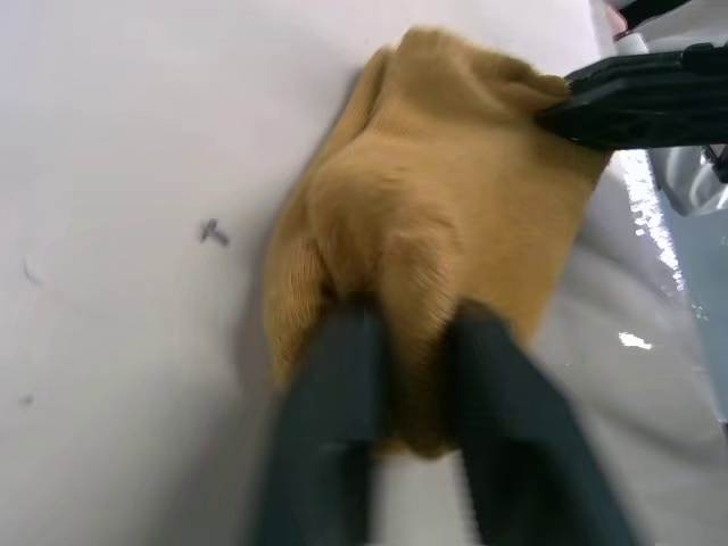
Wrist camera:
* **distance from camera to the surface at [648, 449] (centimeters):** 13.0
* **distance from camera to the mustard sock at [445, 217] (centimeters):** 8.9
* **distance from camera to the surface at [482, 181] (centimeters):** 14.3
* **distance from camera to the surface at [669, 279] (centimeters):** 18.8
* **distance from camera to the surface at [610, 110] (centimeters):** 16.0
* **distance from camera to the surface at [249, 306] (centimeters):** 9.9
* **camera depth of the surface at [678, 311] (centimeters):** 17.7
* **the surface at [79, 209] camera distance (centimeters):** 9.9
